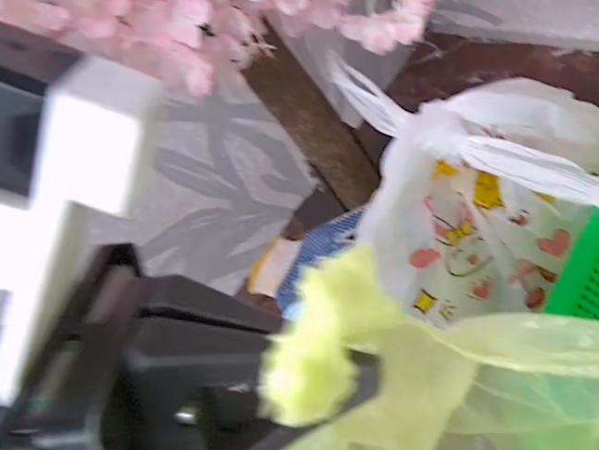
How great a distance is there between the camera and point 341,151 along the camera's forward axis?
26.68 inches

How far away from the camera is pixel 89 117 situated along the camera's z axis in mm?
166

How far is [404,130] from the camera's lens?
499 mm

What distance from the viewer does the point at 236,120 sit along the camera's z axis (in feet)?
2.66

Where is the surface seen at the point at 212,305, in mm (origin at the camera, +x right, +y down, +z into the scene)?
(-28, 27, 227)

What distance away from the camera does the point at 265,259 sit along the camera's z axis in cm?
75.3

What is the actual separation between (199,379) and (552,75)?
0.61 m

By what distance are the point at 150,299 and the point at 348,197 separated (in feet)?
1.66

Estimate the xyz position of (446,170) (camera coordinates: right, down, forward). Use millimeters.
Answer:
(126, -42, 520)

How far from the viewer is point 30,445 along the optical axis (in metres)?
0.18

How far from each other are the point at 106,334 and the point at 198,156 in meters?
0.60

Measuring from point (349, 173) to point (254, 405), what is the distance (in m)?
0.48

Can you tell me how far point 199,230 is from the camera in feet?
2.68

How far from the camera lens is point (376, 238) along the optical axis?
1.681 feet

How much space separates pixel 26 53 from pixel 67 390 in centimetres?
8.4

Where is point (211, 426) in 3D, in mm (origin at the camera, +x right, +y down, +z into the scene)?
(-28, 65, 221)

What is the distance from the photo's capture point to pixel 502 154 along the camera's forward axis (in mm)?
443
